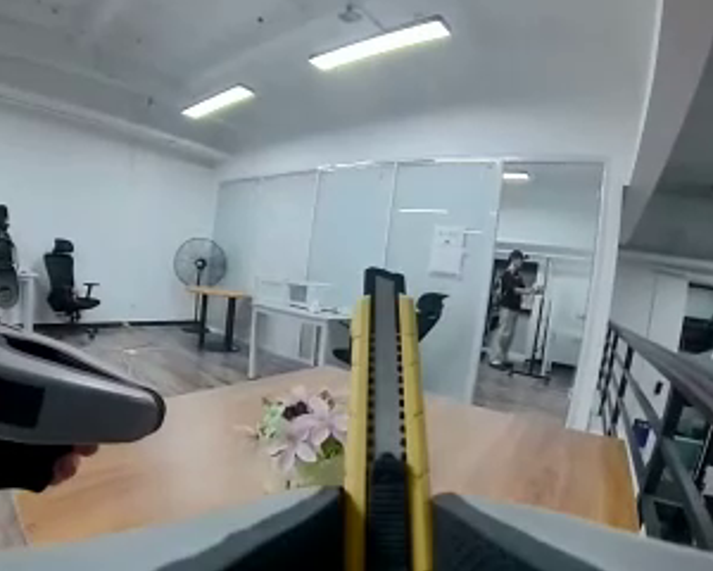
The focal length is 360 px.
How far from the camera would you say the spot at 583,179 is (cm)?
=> The depth is 356.8 cm.
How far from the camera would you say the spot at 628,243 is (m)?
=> 4.636 m from the camera.
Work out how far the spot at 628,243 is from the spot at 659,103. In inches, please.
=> Straight line: 165.0 in.
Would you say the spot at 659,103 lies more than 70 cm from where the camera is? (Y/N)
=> Y
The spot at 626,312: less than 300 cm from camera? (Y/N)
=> N
